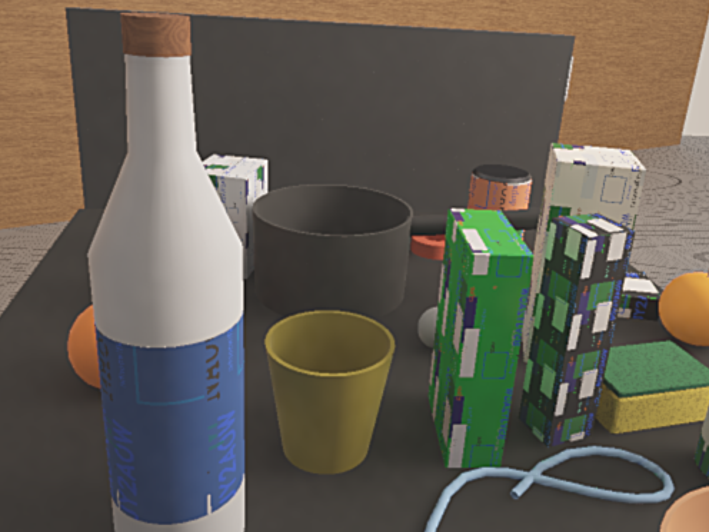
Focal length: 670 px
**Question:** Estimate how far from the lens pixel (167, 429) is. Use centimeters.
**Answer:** 34.8cm

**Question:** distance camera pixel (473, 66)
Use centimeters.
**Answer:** 101.5cm

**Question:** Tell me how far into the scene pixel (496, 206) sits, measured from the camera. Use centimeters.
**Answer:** 81.0cm

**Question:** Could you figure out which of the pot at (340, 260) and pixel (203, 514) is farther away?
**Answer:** the pot at (340, 260)

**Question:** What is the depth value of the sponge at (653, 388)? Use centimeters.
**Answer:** 52.0cm

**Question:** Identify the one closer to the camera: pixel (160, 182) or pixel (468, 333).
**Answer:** pixel (160, 182)

